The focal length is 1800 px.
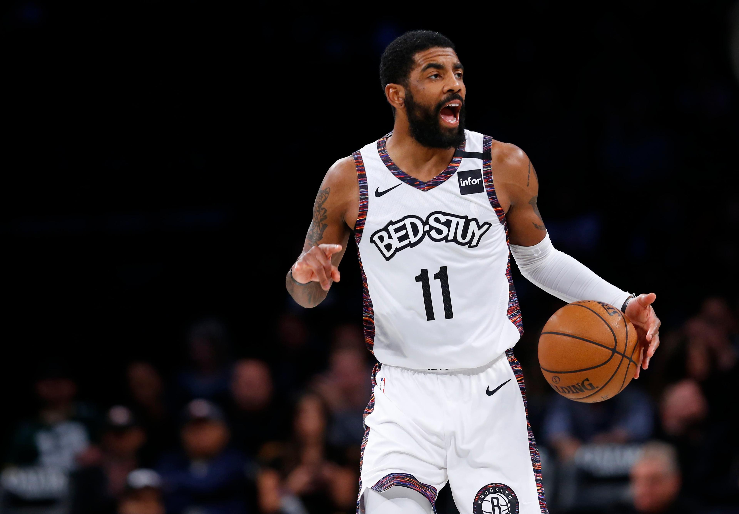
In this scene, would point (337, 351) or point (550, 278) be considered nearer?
point (550, 278)

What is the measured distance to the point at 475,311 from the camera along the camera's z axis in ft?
25.5

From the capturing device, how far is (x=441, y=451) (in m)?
7.57

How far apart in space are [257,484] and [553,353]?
263 inches

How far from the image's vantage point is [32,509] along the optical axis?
47.2 ft

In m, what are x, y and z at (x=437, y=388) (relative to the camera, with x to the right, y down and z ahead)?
(0.29, 0.56, 7.72)

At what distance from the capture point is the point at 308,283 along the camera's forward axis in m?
7.88

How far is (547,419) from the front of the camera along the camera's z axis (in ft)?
50.2

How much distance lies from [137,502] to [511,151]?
6.48 metres

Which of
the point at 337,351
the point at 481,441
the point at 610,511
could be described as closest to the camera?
the point at 481,441

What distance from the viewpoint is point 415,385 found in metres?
7.76

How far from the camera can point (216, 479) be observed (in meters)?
14.2

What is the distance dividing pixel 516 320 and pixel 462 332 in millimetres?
466

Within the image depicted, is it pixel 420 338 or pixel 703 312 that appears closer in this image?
pixel 420 338

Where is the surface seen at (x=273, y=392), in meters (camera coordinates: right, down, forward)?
(-0.89, 1.25, 16.67)

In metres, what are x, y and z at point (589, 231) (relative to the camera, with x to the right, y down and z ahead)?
(2.25, -0.26, 18.45)

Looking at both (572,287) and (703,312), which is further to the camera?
(703,312)

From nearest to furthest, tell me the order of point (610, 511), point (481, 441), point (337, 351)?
point (481, 441)
point (610, 511)
point (337, 351)

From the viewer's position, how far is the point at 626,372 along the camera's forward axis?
768 cm

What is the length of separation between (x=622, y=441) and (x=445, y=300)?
700cm

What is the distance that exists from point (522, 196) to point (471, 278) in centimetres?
48

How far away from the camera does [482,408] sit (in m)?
7.64

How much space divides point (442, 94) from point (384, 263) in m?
0.78
